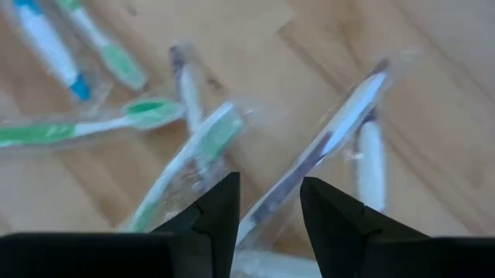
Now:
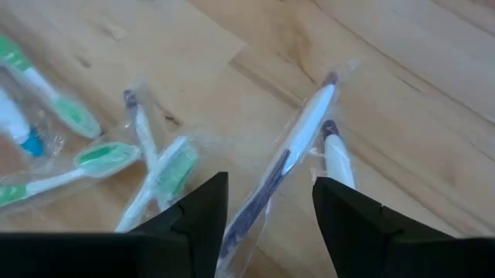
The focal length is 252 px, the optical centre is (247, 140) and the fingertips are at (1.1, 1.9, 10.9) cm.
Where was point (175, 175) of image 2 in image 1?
[218, 139]
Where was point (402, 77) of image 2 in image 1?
[452, 74]
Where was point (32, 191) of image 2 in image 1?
[81, 132]
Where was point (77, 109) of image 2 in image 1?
[125, 60]
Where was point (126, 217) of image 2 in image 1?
[169, 171]
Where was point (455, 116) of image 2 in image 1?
out of view
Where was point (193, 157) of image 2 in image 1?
[237, 124]
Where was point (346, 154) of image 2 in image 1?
[380, 141]
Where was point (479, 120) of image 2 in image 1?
out of view
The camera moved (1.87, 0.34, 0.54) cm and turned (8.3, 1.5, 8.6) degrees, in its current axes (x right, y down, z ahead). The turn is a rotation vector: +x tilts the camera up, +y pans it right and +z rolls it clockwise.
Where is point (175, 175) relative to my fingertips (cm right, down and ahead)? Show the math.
In image 1: (218, 139)
Lens distortion: small
Without the rotation = (218, 139) rotated by (-8.3, -1.5, -8.6) degrees = (214, 181)
Disparity in x = 214 - 175 = 39 px
Pixels from centre = 214 - 247 = -33 px
Depth = (focal length * move right - pixels from centre * move ahead) / disparity = (252 * 1.87 - (-33) * 0.54) / 39 = (471.24 - (-17.82)) / 39 = 489.06 / 39 = 12.5 cm
Right of the camera = (x - centre x) * depth / focal length = (175 - 247) * 12.5 / 252 = -3.6 cm
Down from the camera = (y - centre y) * depth / focal length = (175 - 140) * 12.5 / 252 = 1.7 cm
Offset = (right, down, depth) - fingertips = (-3.6, 1.7, 12.5) - (1.1, 1.9, 10.9) = (-4.7, -0.2, 1.6) cm
Is that point where the fingertips would close? no
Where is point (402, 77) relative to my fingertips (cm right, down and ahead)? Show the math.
In image 1: (452, 74)
Lens distortion: small
Without the rotation = (452, 74) rotated by (-8.3, -1.5, -8.6) degrees = (426, 85)
Disparity in x = 426 - 402 = 24 px
Pixels from centre = 426 - 247 = 179 px
Depth = (focal length * move right - pixels from centre * move ahead) / disparity = (252 * 1.87 - 179 * 0.54) / 24 = (471.24 - 96.66) / 24 = 374.58 / 24 = 15.6 cm
Right of the camera = (x - centre x) * depth / focal length = (402 - 247) * 15.6 / 252 = 9.6 cm
Down from the camera = (y - centre y) * depth / focal length = (77 - 140) * 15.6 / 252 = -3.9 cm
Offset = (right, down, depth) - fingertips = (9.6, -3.9, 15.6) - (1.1, 1.9, 10.9) = (8.5, -5.8, 4.7) cm
Is that point where the fingertips would close? no
